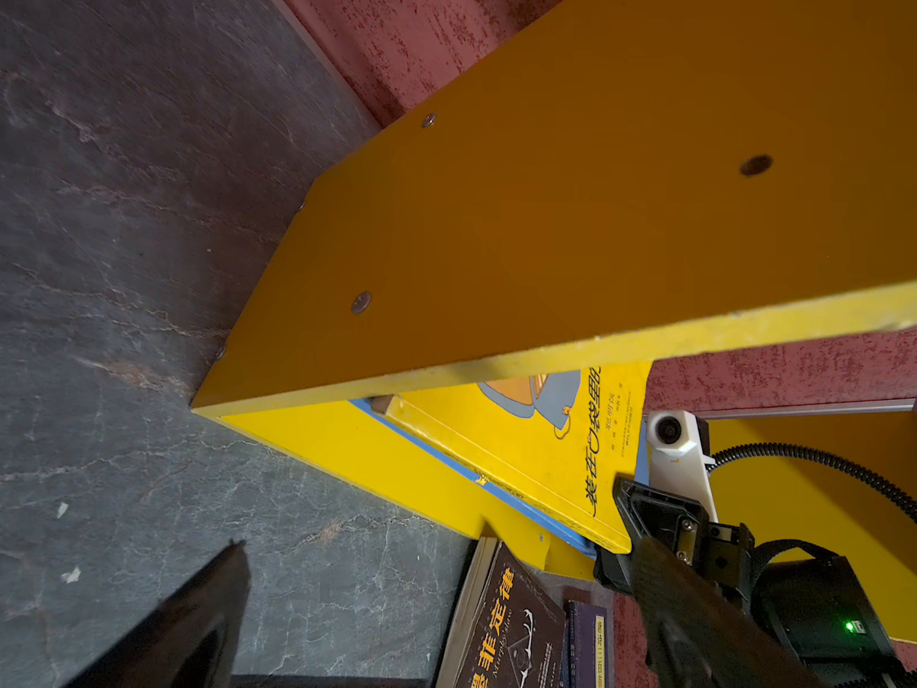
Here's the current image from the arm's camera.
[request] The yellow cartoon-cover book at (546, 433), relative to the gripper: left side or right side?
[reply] Right, no doubt.
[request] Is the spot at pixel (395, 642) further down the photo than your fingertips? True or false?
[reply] True.
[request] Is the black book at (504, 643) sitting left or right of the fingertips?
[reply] The answer is right.
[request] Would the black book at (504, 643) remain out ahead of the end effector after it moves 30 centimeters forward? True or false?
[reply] False.
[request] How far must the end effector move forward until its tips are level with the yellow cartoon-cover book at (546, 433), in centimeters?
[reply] 10.9 centimeters ahead.
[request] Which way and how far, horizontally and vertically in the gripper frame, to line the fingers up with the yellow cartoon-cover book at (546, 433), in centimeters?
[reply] It's 6.1 centimeters to the right and 5.2 centimeters down in the gripper's frame.
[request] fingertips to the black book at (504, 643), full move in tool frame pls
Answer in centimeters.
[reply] The TCP reaches the black book at (504, 643) after a tool-frame translation of 7.0 centimeters to the right, 36.1 centimeters down and 16.9 centimeters forward.
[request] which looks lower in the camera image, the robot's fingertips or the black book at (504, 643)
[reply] The black book at (504, 643) is lower in the camera image.
